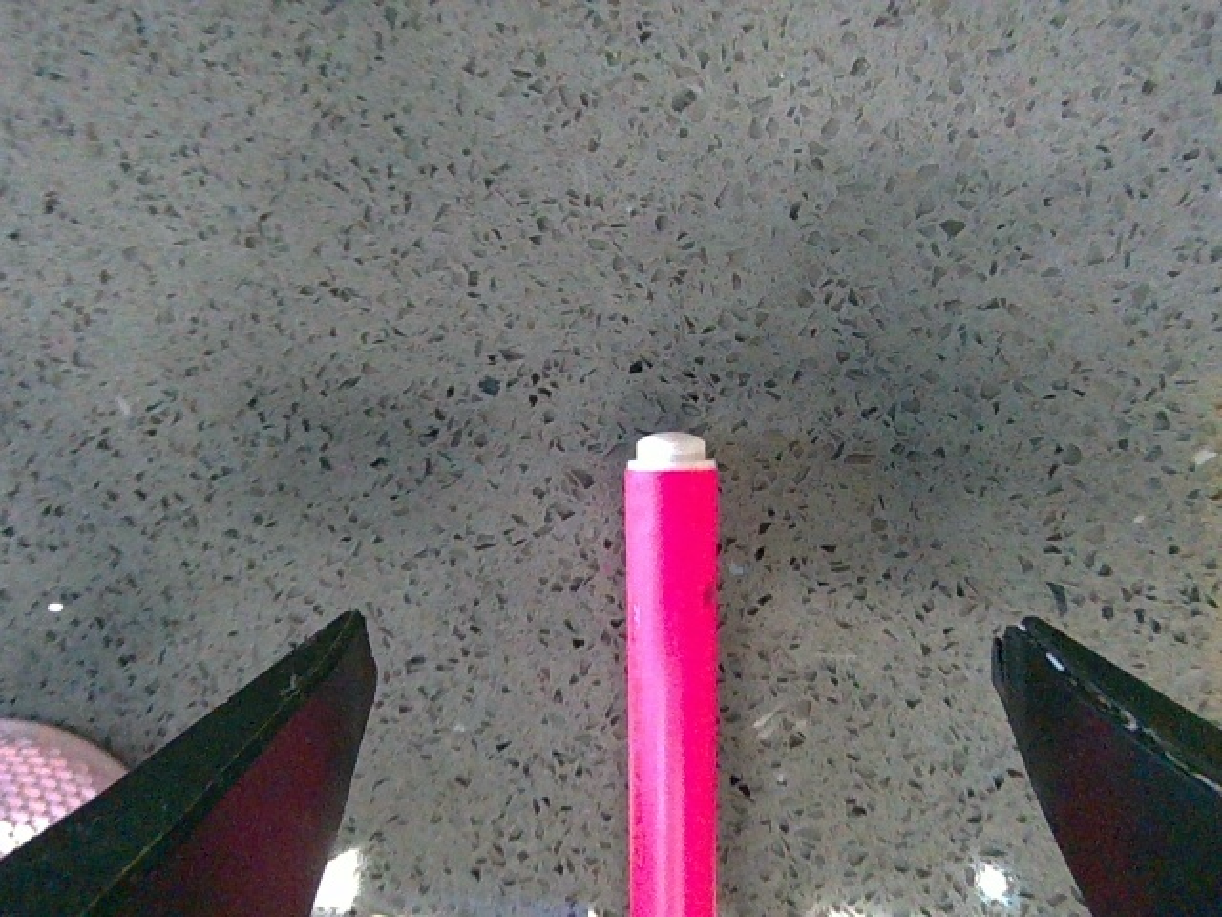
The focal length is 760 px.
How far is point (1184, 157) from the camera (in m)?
0.127
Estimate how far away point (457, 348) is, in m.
0.139
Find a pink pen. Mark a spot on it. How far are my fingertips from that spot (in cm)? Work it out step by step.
Where the fingertips would meet: pixel (671, 638), depth ≈ 10.0 cm
Pink pen: pixel (669, 478), depth ≈ 12.2 cm
Forward = object depth − fingertip depth = 12.2 − 10.0 = 2.2 cm
Right of the fingertips ≈ 0.1 cm
Down from the fingertips ≈ -2.1 cm
Total distance = √(forward² + right² + down²) = √(2.2² + 0.1² + (-2.1)²) = 3.0 cm
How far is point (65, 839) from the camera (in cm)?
6.1
